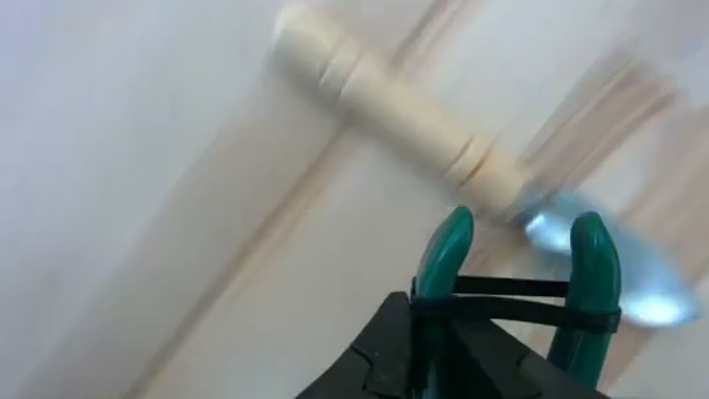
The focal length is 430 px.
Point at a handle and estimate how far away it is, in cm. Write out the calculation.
Position in the image: (354, 79)
Opposite edges: (278, 21), (518, 200)
Size in pixels = sqrt((518 - 278)**2 + (200 - 21)**2) = 299 px
Real size ~ 10.4 cm
Depth = focal length * real size / size in pixels = 430 * 10.4 / 299 = 15.0 cm
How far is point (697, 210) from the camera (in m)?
0.168
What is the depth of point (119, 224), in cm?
15.0
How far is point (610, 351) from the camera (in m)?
0.171
